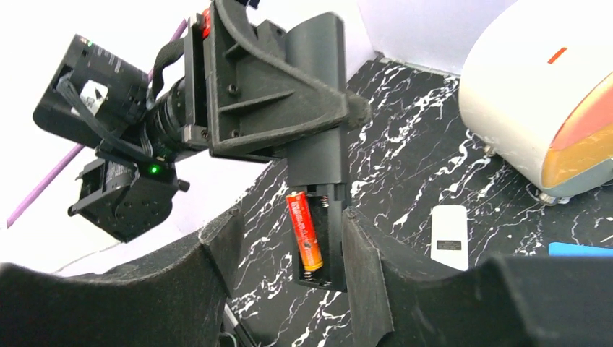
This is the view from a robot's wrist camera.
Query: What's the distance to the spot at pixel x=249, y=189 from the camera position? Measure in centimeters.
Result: 80.8 cm from the camera.
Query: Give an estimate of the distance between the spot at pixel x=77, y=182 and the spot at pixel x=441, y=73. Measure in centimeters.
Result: Looks like 73.9 cm.
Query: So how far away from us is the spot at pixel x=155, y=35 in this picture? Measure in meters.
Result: I'd estimate 0.566 m.
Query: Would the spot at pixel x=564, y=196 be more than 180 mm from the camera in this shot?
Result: Yes.
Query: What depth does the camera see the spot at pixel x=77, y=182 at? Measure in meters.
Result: Maybe 0.291 m.
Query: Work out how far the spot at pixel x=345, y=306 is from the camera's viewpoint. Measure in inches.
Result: That's 21.0 in.
